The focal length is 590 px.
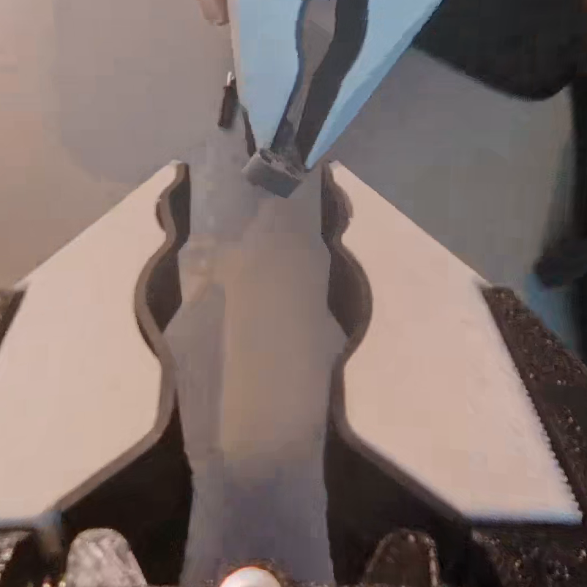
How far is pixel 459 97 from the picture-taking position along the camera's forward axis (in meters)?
0.275

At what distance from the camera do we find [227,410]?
0.601 ft

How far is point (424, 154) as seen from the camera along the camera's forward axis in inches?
9.97

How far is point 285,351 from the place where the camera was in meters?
0.197

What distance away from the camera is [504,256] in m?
0.253

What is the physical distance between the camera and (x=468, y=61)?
0.274m

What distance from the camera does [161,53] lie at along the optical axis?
21.2 centimetres
